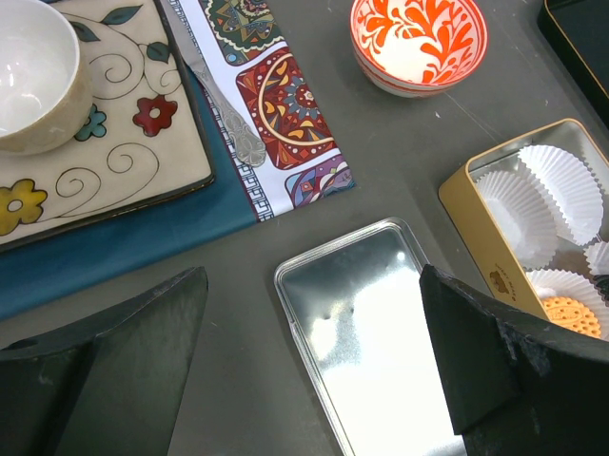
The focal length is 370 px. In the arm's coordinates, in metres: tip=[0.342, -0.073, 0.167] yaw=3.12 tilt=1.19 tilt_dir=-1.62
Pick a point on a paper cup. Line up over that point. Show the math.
Paper cup: at (574, 199)
Spot straight below the gripper: (303, 312)
Error right in the picture: about 0.228 m
Error up in the picture: about 0.093 m
Picture right, in the arm's axes = (cos(yaw), sin(yaw)) = (cos(3.12), sin(3.12)) = (-1.000, 0.022)
Picture up, in the arm's axes = (-sin(yaw), cos(yaw)) = (-0.022, -1.000)
Move = error right * picture right + error up * picture up = 0.228 * (-1.000, 0.022) + 0.093 * (-0.022, -1.000) = (-0.230, -0.088) m
Target = tip + move = (0.342, -0.073) + (-0.230, -0.088) = (0.112, -0.161) m
Distance to move = sqrt((-0.230)^2 + (-0.088)^2) = 0.246 m
Lined up to begin with (within 0.02 m)? 0.246 >= 0.02, so no
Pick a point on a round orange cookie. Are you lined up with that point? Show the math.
Round orange cookie: at (567, 313)
Spot straight below the gripper: (303, 312)
Error right in the picture: about 0.204 m
Error up in the picture: about -0.001 m
Picture right, in the arm's axes = (cos(yaw), sin(yaw)) = (cos(3.12), sin(3.12)) = (-1.000, 0.022)
Picture up, in the arm's axes = (-sin(yaw), cos(yaw)) = (-0.022, -1.000)
Move = error right * picture right + error up * picture up = 0.204 * (-1.000, 0.022) + (-0.001) * (-0.022, -1.000) = (-0.204, 0.005) m
Target = tip + move = (0.342, -0.073) + (-0.204, 0.005) = (0.138, -0.068) m
Distance to move = sqrt((-0.204)^2 + 0.005^2) = 0.204 m
Lined up (within 0.02 m)? 0.204 >= 0.02, so no
